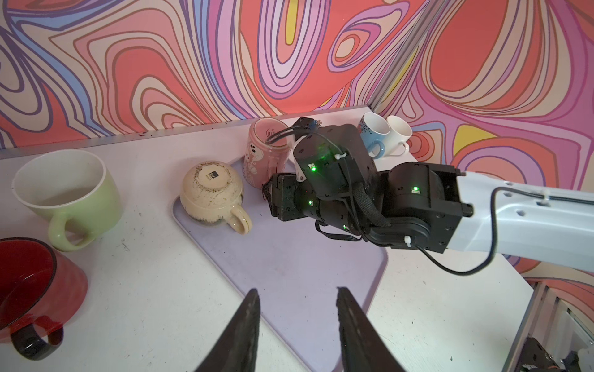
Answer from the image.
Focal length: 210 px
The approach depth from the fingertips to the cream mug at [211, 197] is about 214 mm.
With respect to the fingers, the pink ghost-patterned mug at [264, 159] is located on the left.
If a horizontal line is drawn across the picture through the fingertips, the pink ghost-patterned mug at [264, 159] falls above it.
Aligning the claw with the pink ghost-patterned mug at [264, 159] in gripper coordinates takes 57 mm left and 45 mm down.
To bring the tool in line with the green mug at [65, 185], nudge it left.
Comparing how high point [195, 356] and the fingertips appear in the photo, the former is lower.
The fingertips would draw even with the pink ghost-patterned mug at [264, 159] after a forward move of 291 mm.
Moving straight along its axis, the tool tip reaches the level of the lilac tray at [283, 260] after 222 mm.
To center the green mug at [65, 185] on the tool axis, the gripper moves 324 mm left and 45 mm down.
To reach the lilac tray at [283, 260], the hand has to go left.
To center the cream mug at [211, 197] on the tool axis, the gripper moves 130 mm left and 72 mm down.
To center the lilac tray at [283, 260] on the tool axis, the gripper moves 25 mm left and 203 mm down.
